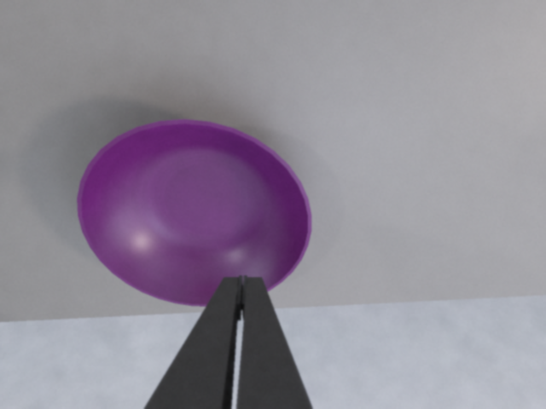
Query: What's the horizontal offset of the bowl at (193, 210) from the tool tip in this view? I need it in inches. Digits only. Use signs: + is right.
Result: -2.3
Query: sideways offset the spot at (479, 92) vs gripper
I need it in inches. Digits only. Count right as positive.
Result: +7.1
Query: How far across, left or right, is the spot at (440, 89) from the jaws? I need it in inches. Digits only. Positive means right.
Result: +5.9
